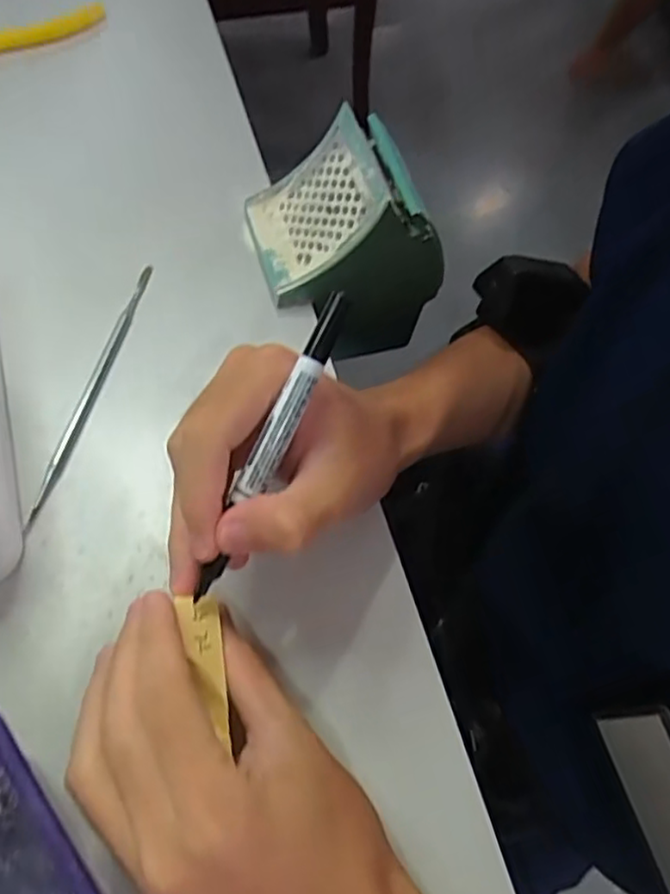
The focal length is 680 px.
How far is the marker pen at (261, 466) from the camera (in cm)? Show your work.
Opposite edges: (347, 302), (193, 596)
Physical span parallel to the image plane ≈ 12.8 cm
Span in the image = sqrt((347 - 193)^2 + (596 - 302)^2) = 332 px
Depth = focal length * physical span / span in the image = 680 * 12.8 / 332 = 26.2 cm
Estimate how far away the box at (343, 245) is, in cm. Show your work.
Opposite edges: (310, 151), (402, 348)
Physical span parallel to the image plane ≈ 13.7 cm
Span in the image = sqrt((402 - 310)^2 + (348 - 151)^2) = 217 px
Depth = focal length * physical span / span in the image = 680 * 13.7 / 217 = 42.9 cm
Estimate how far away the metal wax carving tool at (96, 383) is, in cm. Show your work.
Opposite edges: (152, 266), (24, 535)
Physical span parallel to the image plane ≈ 15.9 cm
Span in the image = sqrt((152 - 24)^2 + (535 - 266)^2) = 298 px
Depth = focal length * physical span / span in the image = 680 * 15.9 / 298 = 36.3 cm
